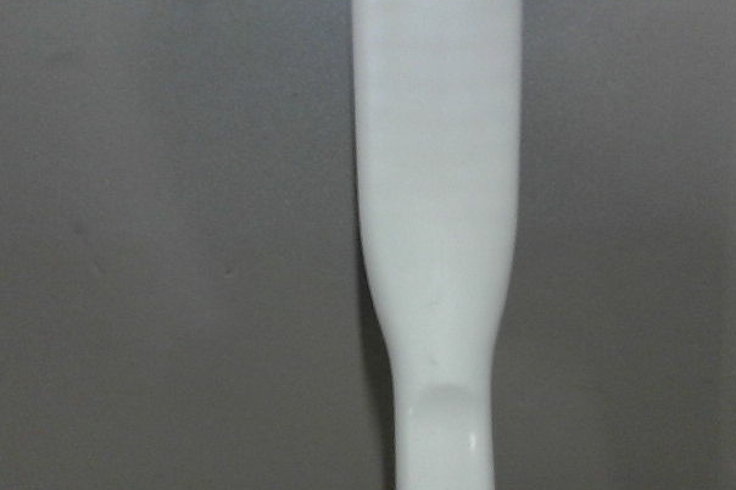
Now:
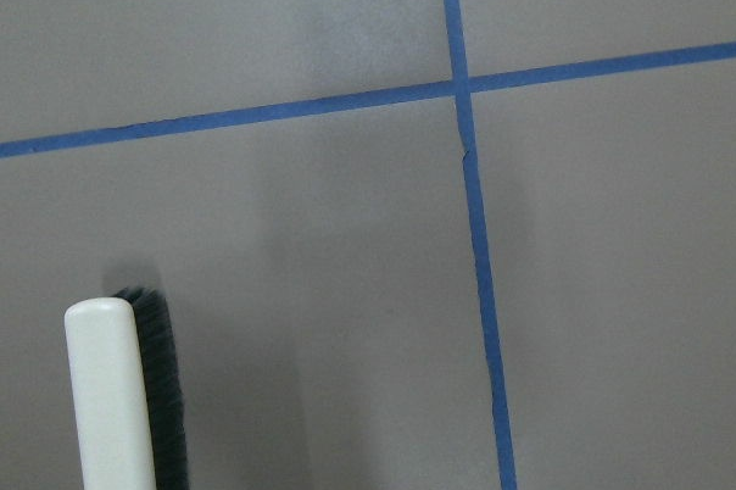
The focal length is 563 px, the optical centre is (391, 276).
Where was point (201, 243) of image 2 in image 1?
out of view
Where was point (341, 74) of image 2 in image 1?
out of view
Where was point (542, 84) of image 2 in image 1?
out of view
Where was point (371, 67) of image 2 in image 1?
out of view
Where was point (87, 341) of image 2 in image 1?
out of view
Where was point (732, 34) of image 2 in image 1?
out of view
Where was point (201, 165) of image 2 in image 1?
out of view
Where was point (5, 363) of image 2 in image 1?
out of view
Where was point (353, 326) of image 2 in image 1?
out of view
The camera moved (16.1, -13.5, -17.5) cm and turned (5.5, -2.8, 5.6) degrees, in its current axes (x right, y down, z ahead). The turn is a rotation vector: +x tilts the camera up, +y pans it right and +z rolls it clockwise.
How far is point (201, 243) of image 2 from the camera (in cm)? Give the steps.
Match in image 1: out of view, so can't triangulate
Depth ≈ 36.7 cm
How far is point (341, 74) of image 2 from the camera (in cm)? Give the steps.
Match in image 1: out of view, so can't triangulate
Depth ≈ 36.5 cm
